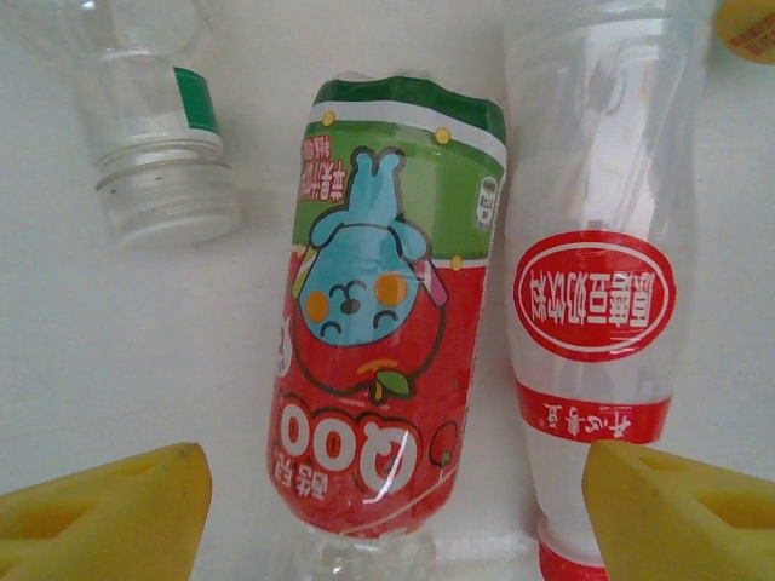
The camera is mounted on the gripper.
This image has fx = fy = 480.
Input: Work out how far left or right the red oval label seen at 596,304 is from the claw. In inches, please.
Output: 2.2 to the right
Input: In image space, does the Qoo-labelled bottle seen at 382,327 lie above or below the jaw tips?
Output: above
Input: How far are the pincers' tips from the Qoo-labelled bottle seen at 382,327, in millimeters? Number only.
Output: 37
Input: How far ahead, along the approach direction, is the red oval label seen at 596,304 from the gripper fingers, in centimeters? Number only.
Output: 4.7
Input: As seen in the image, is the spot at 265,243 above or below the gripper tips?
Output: above
